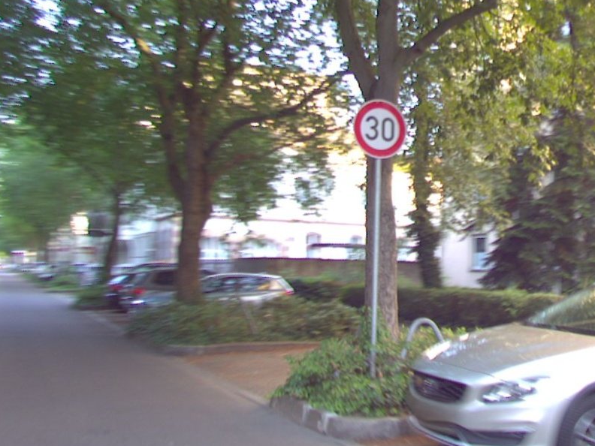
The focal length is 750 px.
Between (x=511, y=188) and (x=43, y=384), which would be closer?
(x=43, y=384)

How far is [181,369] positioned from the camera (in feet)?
41.8

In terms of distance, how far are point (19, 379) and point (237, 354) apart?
4007 mm

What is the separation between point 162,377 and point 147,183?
43.3ft

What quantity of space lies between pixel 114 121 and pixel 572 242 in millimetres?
13393

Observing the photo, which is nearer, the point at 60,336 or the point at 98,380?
the point at 98,380

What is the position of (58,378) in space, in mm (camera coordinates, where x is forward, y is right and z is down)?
(11507, -3363, 2189)

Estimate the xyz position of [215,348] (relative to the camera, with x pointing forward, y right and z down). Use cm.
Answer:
(1434, -147, 227)

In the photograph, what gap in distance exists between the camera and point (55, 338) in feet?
61.3

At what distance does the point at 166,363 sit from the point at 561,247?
411 inches

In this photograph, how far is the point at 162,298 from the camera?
20.3 m

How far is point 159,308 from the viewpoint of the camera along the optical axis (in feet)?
61.4

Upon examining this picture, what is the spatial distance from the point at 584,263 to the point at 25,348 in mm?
12699

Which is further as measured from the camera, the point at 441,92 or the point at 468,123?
the point at 441,92

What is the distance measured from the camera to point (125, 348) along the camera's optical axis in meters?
16.4

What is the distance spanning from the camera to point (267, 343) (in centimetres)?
1485

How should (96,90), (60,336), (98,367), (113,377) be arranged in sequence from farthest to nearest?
(60,336) > (96,90) > (98,367) > (113,377)

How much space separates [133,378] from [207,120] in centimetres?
750

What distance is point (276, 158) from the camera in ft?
71.8

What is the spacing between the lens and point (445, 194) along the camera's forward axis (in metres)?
14.1

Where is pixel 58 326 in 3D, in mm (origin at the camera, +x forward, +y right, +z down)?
(23163, -6718, 2925)

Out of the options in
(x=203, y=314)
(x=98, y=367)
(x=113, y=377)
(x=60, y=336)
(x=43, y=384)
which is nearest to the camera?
(x=43, y=384)

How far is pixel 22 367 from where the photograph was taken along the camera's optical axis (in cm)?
1266
